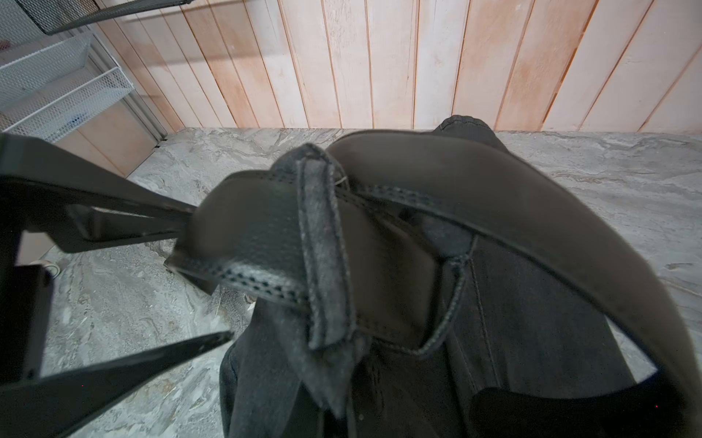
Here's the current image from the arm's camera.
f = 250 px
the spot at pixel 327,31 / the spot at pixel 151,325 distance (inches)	20
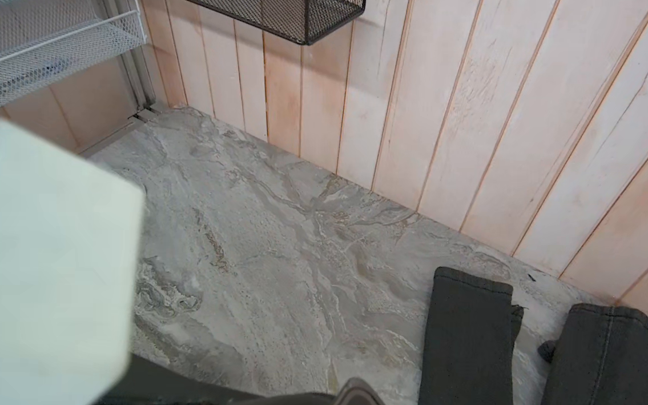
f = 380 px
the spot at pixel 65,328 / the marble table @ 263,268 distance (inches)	18
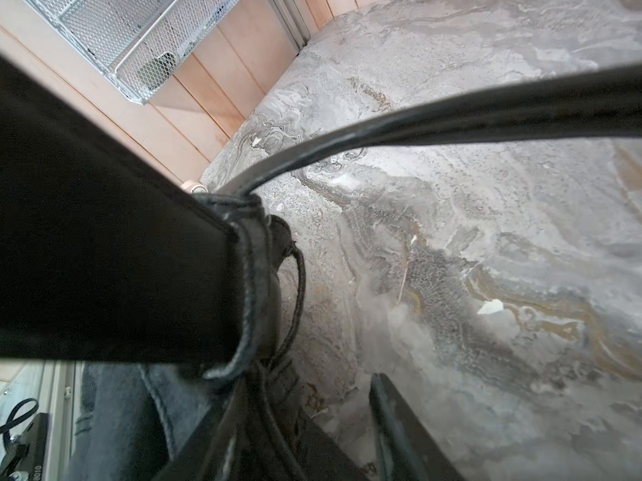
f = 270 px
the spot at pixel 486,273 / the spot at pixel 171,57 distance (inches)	20
